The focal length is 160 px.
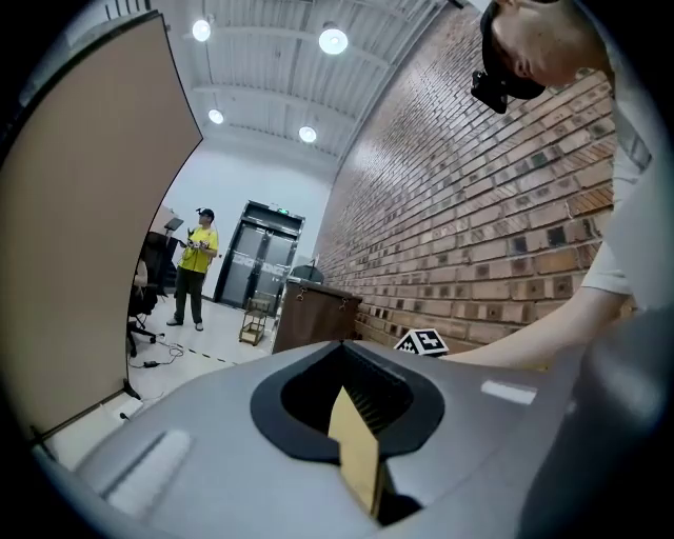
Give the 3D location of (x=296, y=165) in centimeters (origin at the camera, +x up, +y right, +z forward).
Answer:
(336.4, -139.9, 468.2)

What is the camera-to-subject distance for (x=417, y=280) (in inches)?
25.08

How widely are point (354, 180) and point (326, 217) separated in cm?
176.5

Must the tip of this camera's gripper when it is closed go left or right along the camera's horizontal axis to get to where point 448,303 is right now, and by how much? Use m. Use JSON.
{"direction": "right", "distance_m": 0.362}

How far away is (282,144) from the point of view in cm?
455.3

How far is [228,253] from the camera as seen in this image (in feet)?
12.513

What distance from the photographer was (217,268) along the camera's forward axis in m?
3.682

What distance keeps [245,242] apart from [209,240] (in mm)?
2368

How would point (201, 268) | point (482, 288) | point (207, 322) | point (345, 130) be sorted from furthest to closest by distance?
point (345, 130) → point (207, 322) → point (201, 268) → point (482, 288)

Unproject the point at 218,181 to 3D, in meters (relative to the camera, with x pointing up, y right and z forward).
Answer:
(2.584, -3.636, 3.801)

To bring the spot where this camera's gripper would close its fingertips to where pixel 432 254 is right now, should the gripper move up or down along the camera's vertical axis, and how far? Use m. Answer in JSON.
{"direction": "up", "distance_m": 0.104}

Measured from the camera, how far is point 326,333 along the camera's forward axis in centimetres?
75.6

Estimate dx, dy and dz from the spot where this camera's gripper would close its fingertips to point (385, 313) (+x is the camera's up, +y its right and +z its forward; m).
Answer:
(-0.185, 0.234, 0.663)

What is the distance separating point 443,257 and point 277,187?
5.122 m

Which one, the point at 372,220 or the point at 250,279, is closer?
the point at 372,220

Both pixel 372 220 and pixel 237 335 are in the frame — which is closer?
pixel 372 220

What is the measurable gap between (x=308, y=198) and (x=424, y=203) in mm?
4656

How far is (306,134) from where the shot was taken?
3640mm

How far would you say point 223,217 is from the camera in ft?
12.614

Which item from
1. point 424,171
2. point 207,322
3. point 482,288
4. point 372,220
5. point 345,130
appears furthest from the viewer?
point 345,130

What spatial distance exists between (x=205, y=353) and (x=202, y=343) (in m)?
0.252

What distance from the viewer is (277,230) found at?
4395mm

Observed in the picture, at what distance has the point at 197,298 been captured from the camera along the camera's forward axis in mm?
1858

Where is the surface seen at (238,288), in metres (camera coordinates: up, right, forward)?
(-0.613, -2.724, 3.896)

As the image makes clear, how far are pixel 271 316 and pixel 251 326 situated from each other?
1.512m

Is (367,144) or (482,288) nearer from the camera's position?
(482,288)

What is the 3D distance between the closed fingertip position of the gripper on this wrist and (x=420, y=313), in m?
0.572
